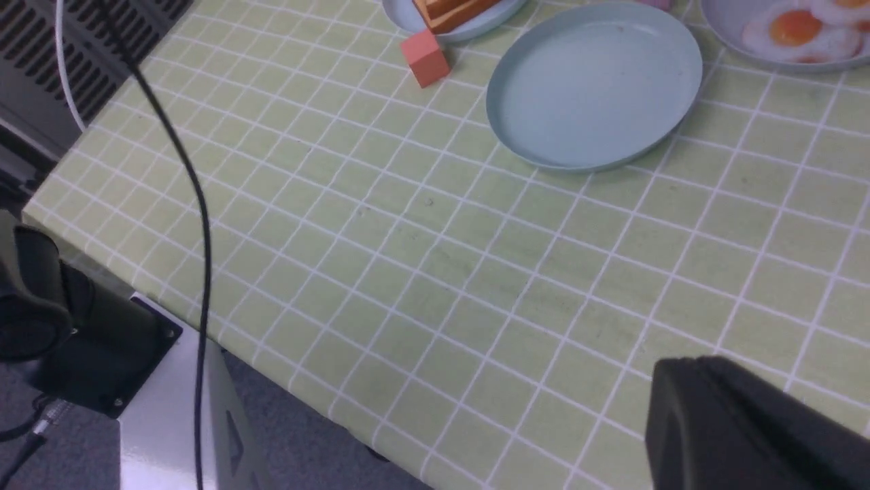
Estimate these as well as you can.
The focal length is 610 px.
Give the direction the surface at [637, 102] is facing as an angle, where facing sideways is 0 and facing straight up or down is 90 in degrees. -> 89°.
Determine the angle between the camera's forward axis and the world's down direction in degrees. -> 36°.
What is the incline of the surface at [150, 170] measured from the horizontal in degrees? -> 0°.
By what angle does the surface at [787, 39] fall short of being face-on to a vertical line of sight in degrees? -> 3°.
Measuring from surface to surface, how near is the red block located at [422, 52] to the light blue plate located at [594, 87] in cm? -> 5.8 centimeters.
